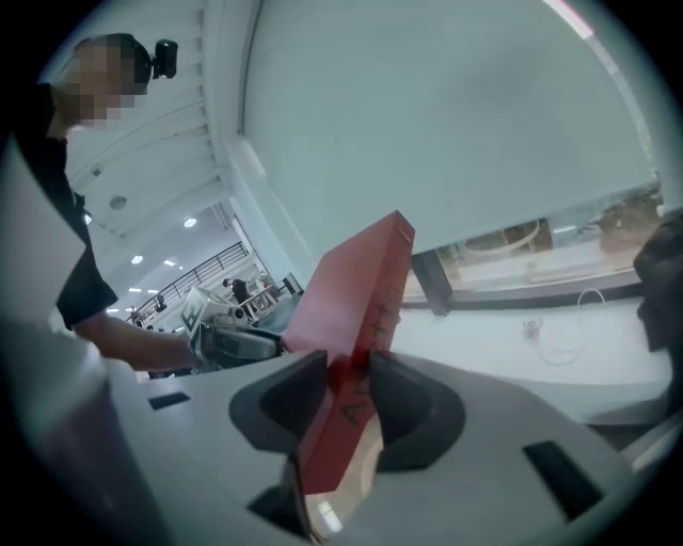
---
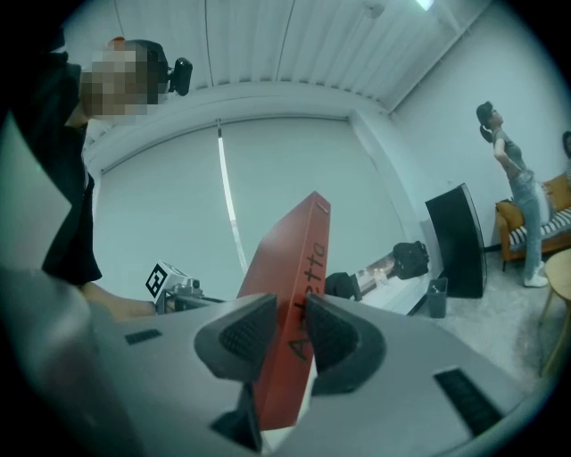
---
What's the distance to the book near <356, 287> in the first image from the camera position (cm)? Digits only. 13.4
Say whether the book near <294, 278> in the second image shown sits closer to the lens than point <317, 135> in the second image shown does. Yes
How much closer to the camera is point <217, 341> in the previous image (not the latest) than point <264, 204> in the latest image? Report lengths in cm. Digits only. 90.5
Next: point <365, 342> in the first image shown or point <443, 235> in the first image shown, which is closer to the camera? point <365, 342> in the first image shown
